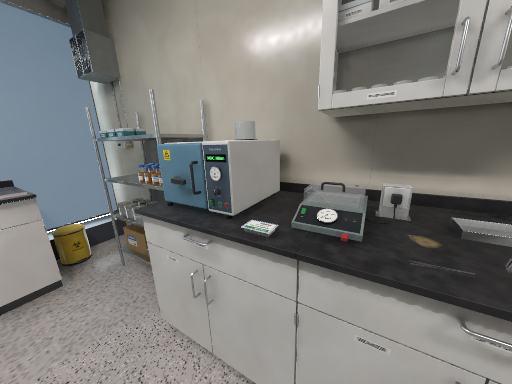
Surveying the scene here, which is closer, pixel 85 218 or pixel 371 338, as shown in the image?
pixel 371 338

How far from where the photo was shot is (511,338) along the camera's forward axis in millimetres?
404

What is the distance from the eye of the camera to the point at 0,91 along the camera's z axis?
1734mm

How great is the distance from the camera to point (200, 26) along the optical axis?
1.37m

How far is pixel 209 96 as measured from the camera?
1473mm

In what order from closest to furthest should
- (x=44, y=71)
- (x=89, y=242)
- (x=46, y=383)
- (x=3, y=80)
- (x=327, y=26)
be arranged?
(x=327, y=26), (x=46, y=383), (x=3, y=80), (x=44, y=71), (x=89, y=242)

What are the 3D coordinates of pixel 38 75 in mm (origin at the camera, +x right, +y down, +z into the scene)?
(-2146, -1150, 1915)

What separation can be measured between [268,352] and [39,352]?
142.7cm

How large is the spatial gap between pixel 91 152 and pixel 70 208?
0.69m

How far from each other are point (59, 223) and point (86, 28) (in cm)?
198.4

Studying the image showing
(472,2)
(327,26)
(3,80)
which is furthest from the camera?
(3,80)

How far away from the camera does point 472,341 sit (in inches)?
17.31

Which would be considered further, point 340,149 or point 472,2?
point 340,149

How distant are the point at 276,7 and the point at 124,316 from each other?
222.2cm

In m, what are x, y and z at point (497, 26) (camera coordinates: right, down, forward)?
(0.664, -0.455, 0.533)

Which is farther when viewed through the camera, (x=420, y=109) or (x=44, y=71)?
(x=44, y=71)

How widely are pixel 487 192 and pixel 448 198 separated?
0.422ft

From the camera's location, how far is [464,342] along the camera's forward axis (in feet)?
1.47

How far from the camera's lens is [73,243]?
6.462 feet

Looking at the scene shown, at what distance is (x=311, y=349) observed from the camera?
2.238 ft

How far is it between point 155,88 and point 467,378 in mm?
2363

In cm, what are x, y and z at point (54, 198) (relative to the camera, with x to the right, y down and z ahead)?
(-218.3, 7.0, 210.3)

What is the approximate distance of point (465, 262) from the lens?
1.713 ft
